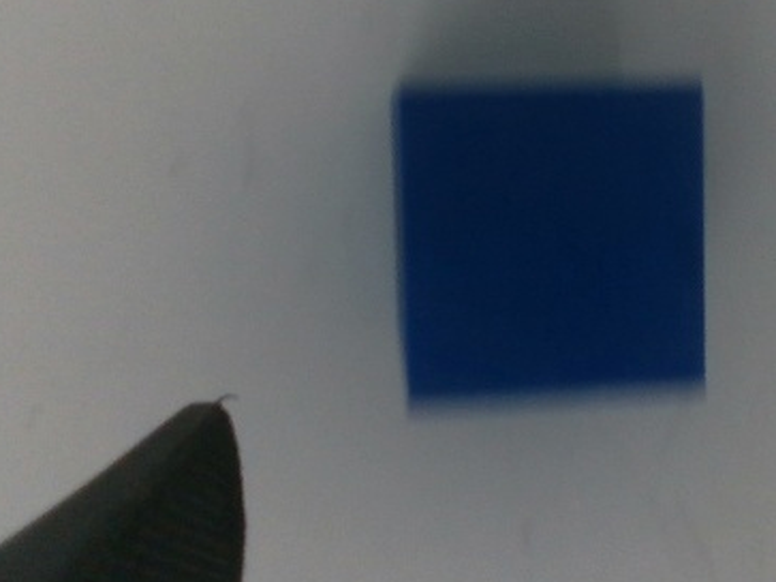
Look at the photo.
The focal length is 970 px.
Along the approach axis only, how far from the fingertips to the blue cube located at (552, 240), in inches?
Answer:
Around 1.9 in forward.
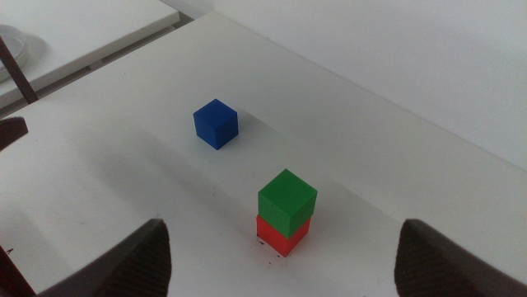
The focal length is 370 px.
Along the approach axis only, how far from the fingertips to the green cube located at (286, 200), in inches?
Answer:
Around 10.8 in forward.
